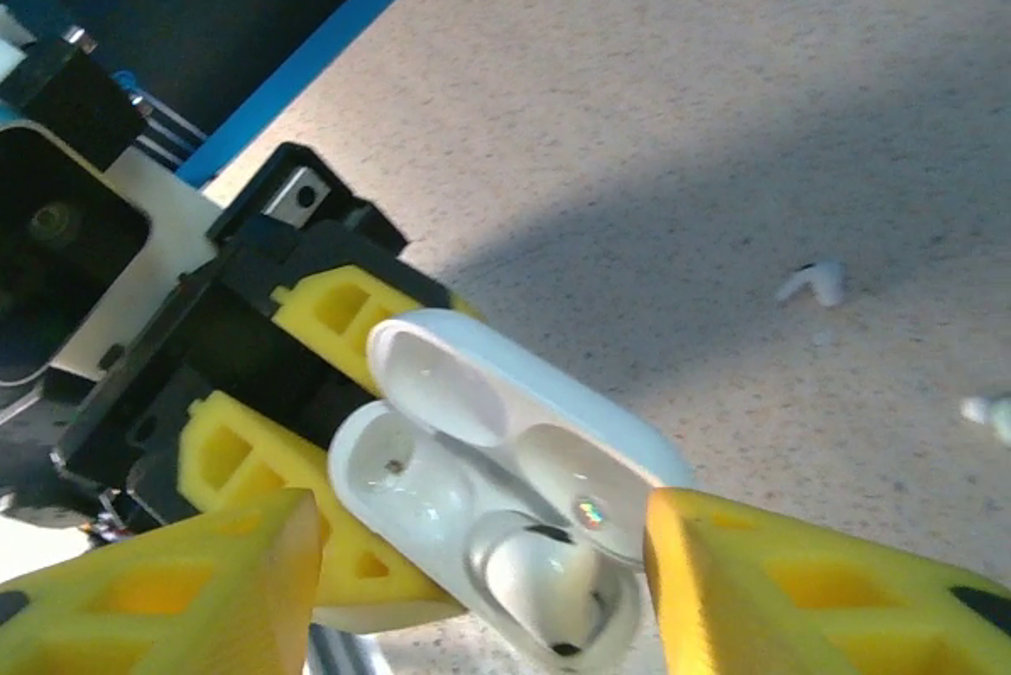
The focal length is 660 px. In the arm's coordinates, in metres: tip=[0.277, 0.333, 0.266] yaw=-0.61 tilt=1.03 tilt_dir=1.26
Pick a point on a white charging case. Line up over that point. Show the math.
White charging case: pixel (438, 498)
Spot straight below the gripper: (516, 531)
Offset right in the picture: about -0.015 m
Offset up in the picture: about 0.005 m
Picture right, in the arm's axes = (cos(yaw), sin(yaw)) = (cos(-0.61), sin(-0.61)) = (0.820, -0.573)
Picture up, in the arm's axes = (-sin(yaw), cos(yaw)) = (0.573, 0.820)
Move = offset right * picture right + offset up * picture up = -0.015 * (0.820, -0.573) + 0.005 * (0.573, 0.820) = (-0.009, 0.013) m
Target = tip + move = (0.277, 0.333) + (-0.009, 0.013) = (0.268, 0.346) m
Distance to move = sqrt((-0.009)^2 + 0.013^2) = 0.016 m
Lined up before the move (within 0.02 m)? 0.016 < 0.02, so yes
